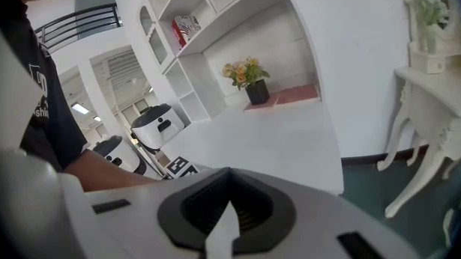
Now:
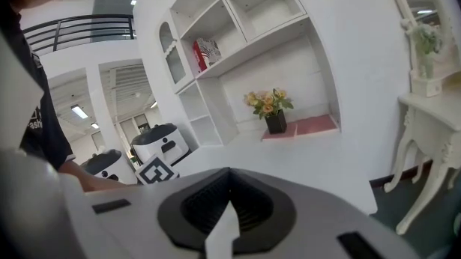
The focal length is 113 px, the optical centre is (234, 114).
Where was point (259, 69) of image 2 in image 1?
[240, 41]
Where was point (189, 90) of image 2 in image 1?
[173, 69]
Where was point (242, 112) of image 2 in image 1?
[228, 86]
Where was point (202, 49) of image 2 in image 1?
[181, 26]
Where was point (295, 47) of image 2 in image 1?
[274, 14]
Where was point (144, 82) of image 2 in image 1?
[137, 67]
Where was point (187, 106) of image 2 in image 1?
[174, 85]
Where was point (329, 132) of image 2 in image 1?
[309, 101]
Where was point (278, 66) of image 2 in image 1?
[258, 36]
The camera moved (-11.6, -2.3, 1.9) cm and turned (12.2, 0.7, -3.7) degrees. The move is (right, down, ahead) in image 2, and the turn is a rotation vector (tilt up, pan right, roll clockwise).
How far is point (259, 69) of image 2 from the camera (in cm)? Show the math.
In image 1: (240, 41)
Lens distortion: too large to triangulate
Depth ≈ 72.1 cm
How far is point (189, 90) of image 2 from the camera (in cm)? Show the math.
In image 1: (173, 69)
Lens distortion: too large to triangulate
Depth ≈ 88.6 cm
